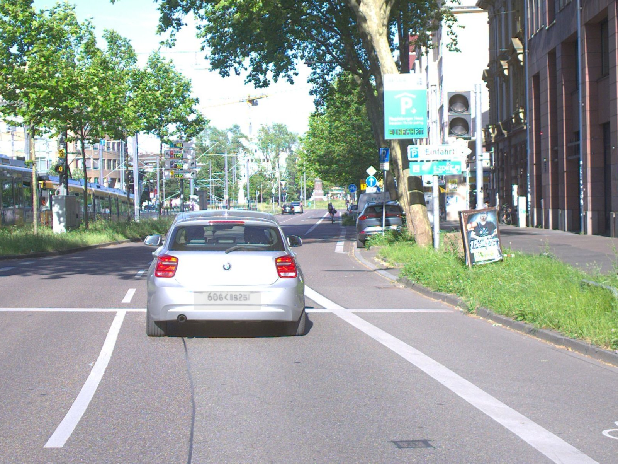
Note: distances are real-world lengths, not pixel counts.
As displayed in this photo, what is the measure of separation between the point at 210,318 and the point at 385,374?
2520mm

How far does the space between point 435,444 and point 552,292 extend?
322 inches

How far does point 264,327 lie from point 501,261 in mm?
8412

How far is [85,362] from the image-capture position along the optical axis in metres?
12.6

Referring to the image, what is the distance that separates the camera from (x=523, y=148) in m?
70.7

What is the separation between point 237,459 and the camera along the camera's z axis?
26.5 ft

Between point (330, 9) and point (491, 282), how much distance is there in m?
38.1

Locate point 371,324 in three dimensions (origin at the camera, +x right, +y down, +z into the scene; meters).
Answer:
(0.78, 1.15, 16.49)

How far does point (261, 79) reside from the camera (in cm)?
5517

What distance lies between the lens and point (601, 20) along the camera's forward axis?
45881mm

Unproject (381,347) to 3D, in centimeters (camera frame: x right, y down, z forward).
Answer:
(77, 121, 1403)

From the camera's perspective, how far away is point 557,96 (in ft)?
187

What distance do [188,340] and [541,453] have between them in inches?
272

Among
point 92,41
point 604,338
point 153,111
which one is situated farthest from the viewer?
point 153,111

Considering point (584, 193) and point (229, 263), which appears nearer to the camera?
point (229, 263)

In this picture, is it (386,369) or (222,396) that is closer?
(222,396)

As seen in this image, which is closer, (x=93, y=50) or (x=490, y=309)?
(x=490, y=309)

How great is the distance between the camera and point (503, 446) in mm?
8555

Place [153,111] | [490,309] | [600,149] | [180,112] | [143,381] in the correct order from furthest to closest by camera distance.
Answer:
[180,112], [153,111], [600,149], [490,309], [143,381]

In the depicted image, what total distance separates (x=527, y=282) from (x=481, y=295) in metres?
0.72

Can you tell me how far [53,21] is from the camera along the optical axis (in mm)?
40930

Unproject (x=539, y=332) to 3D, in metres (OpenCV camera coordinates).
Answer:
(2.61, 1.13, 15.02)

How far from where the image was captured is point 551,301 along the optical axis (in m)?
16.0
